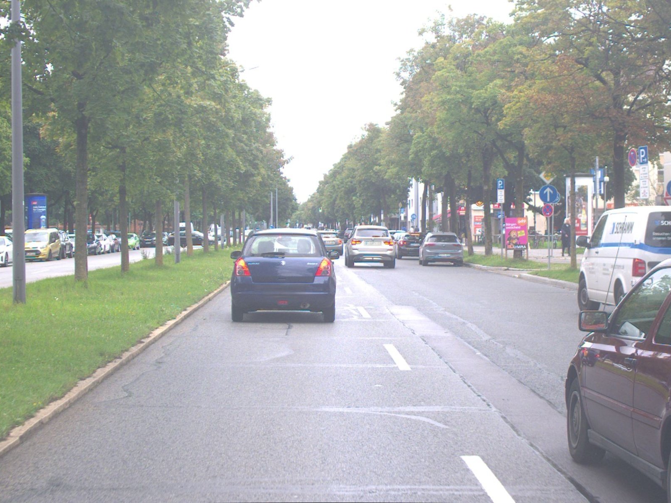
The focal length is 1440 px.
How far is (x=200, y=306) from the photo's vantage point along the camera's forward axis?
25234 millimetres

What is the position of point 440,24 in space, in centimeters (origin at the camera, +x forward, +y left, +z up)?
(7673, -563, 1206)

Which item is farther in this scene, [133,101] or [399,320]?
[133,101]

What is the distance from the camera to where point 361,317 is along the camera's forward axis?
24.3 meters

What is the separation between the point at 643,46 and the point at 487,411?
19.6 m

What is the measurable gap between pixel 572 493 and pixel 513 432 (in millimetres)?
2464

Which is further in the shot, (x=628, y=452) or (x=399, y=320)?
(x=399, y=320)

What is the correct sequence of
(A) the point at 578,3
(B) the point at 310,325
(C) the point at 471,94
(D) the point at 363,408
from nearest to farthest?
(D) the point at 363,408
(B) the point at 310,325
(A) the point at 578,3
(C) the point at 471,94

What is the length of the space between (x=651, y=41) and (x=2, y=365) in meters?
20.7

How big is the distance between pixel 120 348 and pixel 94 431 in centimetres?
507

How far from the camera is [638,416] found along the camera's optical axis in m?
7.66

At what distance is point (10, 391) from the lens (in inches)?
450

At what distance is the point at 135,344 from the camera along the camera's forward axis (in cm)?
1653

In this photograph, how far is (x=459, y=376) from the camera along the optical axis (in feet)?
49.0

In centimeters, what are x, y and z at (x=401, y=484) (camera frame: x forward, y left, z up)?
(855, -40, -138)

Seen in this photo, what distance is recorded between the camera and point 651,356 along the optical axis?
7842 millimetres

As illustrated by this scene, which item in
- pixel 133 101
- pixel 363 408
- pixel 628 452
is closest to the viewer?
pixel 628 452

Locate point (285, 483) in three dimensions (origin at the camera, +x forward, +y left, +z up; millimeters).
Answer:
(8561, 295, -1370)

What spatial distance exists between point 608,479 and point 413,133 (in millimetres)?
66805

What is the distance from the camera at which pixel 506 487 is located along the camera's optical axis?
28.1 feet

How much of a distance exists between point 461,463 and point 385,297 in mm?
21956

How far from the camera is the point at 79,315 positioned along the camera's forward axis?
69.2 feet

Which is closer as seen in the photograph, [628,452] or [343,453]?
[628,452]
